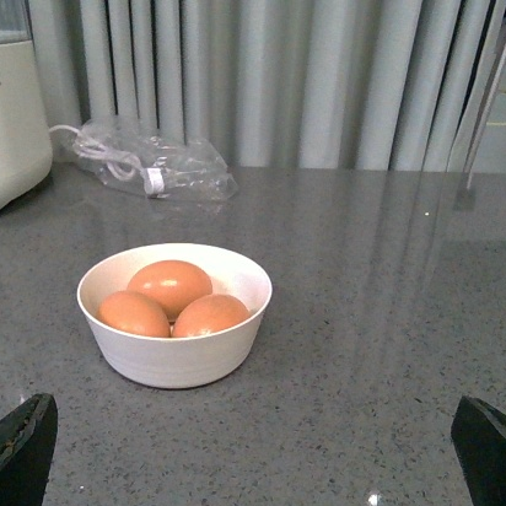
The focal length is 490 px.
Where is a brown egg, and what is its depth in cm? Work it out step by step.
Location: (210, 313)
Edge pixels: (174, 323), (243, 305)
Size in the image = sqrt((243 - 174)**2 + (323 - 305)**2) = 71 px
Real size ~ 4.3 cm
Distance from the camera = focal length * real size / size in the image = 490 * 4.3 / 71 = 29.7 cm
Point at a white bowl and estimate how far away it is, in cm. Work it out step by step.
Location: (166, 362)
Edge pixels: (86, 316), (262, 316)
Size in the image = 262 - 86 = 176 px
Real size ~ 10.4 cm
Distance from the camera = focal length * real size / size in the image = 490 * 10.4 / 176 = 29.0 cm
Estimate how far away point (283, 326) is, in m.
0.353
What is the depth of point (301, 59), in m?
0.665
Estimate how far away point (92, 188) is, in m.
0.620
